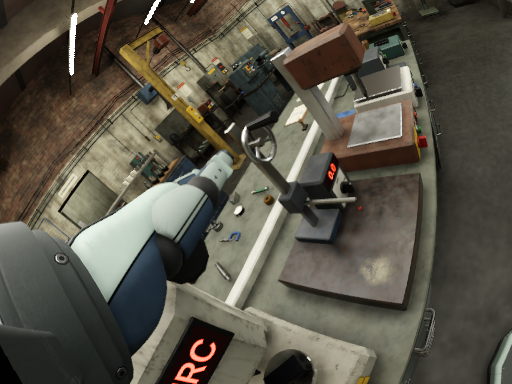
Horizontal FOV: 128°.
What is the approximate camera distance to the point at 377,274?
43.8 centimetres

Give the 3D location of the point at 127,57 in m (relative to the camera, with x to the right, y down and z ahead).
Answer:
(-2.026, -2.120, 2.793)

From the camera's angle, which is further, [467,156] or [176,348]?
[467,156]

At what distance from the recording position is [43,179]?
11.426 feet

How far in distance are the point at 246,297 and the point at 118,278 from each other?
2.453ft

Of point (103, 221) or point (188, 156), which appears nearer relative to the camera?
point (103, 221)

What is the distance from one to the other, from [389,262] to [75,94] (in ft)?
20.736

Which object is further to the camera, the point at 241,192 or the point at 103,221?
the point at 241,192

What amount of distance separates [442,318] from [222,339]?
132.9 cm

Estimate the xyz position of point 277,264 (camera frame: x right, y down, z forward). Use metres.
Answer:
(0.072, 0.244, 0.745)

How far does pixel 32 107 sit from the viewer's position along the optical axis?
3.219 metres

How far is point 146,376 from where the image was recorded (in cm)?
12.6

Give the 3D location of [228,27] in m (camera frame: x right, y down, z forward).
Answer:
(-0.930, -5.565, 6.356)

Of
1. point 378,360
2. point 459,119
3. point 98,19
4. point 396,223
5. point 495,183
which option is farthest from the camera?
point 98,19

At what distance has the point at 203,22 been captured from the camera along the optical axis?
253.96 inches

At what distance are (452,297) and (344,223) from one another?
99.8cm

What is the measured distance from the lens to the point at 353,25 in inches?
91.76

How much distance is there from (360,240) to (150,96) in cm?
589.5

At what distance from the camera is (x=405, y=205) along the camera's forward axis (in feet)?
1.617

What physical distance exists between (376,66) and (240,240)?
3.669ft

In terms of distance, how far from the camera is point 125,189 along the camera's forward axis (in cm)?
263.0

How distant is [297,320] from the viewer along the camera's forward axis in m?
0.553

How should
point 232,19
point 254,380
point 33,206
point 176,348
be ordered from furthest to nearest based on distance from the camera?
1. point 232,19
2. point 33,206
3. point 254,380
4. point 176,348
